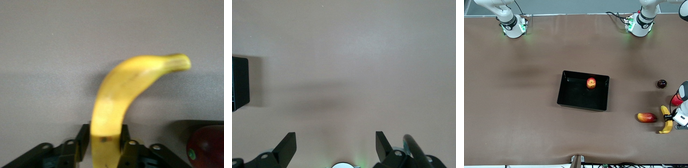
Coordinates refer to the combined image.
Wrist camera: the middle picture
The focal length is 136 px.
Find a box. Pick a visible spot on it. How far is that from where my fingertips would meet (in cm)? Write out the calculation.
Where the fingertips would meet: at (335, 133), depth ≈ 16.4 cm
Box: at (239, 82), depth ≈ 57.7 cm
Forward = object depth − fingertip depth = 57.7 − 16.4 = 41.3 cm
Right of the fingertips ≈ -44.4 cm
Down from the fingertips ≈ -6.9 cm
Distance = √(forward² + right² + down²) = √(41.3² + (-44.4)² + (-6.9)²) = 61.0 cm
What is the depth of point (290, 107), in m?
0.68
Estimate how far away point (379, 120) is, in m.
0.68
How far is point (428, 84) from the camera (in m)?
0.64
